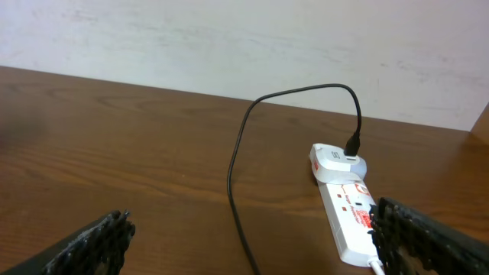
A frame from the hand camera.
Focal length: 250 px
In the left-right direction, the charger seen at column 333, row 158 is displaced from the claw by 12.2 centimeters right.
The forward offset of the charger seen at column 333, row 158 from the gripper's fingertips along the gripper's axis is 22.1 centimeters.
